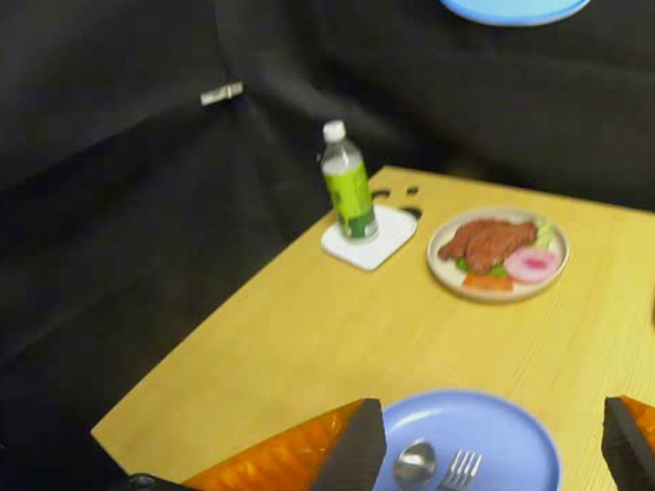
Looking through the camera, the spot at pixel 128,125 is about 92.7 centimeters away.
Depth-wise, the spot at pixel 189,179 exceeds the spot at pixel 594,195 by 34.7 centimeters.
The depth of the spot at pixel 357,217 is 72.4 centimeters.
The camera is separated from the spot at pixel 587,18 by 53.1 centimeters.
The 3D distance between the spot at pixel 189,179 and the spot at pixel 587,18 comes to 92.5 centimeters.
